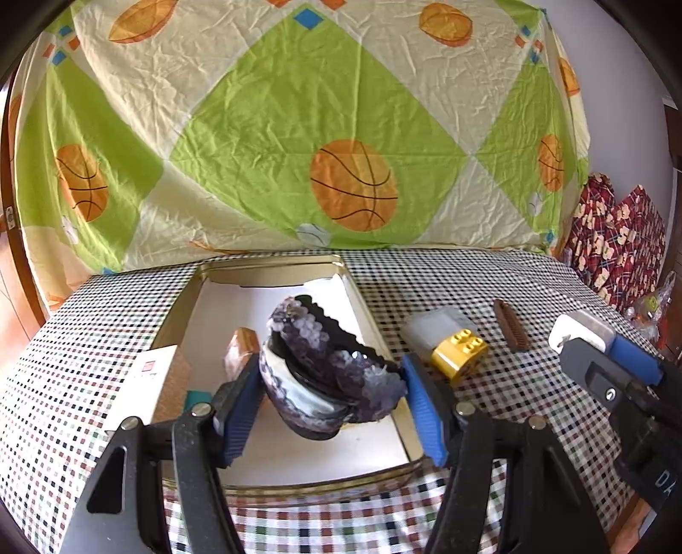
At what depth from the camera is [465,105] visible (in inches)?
14.07

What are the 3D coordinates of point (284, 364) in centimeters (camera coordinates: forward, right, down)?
(9.1, -1.8, 2.7)

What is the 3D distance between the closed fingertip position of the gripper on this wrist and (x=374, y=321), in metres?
0.100

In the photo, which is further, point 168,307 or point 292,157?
point 292,157

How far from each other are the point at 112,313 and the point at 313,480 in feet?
1.210

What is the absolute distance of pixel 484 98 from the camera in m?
0.350

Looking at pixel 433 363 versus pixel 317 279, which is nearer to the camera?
pixel 433 363

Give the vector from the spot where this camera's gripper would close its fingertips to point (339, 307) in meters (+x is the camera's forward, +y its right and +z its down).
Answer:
(0.185, 0.007, -0.015)

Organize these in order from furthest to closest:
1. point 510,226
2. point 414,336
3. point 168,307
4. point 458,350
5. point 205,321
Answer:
point 510,226, point 168,307, point 205,321, point 414,336, point 458,350

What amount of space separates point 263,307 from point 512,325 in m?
0.326

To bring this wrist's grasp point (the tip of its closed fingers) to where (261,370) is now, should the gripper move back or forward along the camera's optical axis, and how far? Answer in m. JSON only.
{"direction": "back", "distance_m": 0.030}

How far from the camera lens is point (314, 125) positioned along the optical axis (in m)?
0.343

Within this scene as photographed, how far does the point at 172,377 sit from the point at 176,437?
10.3 cm

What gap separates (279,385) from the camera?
89 mm

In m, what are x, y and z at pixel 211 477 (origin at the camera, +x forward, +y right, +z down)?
(0.047, -0.030, 0.046)

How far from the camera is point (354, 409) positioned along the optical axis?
0.303 feet

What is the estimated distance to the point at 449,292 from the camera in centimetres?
37.5

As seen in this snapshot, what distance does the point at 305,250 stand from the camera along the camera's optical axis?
484 mm

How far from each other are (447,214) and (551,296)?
0.891ft

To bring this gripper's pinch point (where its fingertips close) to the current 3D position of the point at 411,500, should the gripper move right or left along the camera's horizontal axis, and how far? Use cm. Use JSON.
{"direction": "right", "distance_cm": 5.3}

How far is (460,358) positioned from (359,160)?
13.20 inches

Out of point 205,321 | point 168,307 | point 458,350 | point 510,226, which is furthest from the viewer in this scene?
point 510,226

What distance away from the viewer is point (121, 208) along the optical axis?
0.335 meters

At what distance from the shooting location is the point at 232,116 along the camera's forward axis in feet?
1.012

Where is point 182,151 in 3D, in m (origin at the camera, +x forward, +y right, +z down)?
(0.322, -0.241, -0.223)

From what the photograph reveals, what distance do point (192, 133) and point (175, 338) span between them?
0.307 metres
